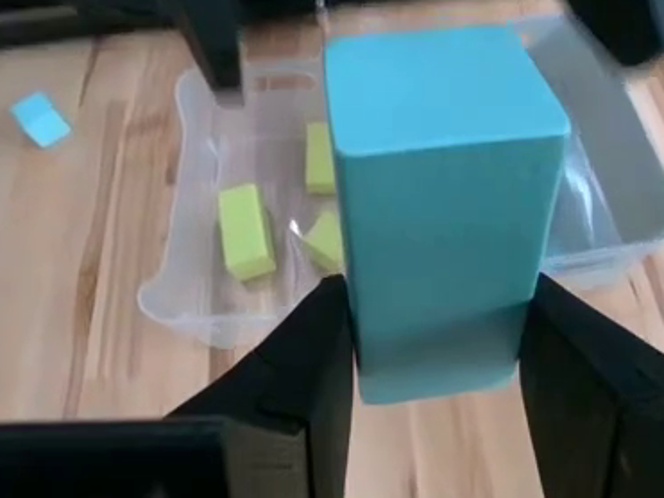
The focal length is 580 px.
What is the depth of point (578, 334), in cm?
8.0
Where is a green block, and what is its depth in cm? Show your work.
Pixel: (246, 235)
Edges: (237, 187), (252, 279)
Span in the image = sqrt((252 - 237)^2 + (279 - 187)^2) = 93 px
True span ≈ 6.8 cm
Distance = focal length * true span / span in the image = 580 * 6.8 / 93 = 42.4 cm
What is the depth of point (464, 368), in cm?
10.5
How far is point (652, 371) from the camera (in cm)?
6.9
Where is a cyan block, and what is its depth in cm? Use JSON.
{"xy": [448, 120], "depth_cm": 7.5}
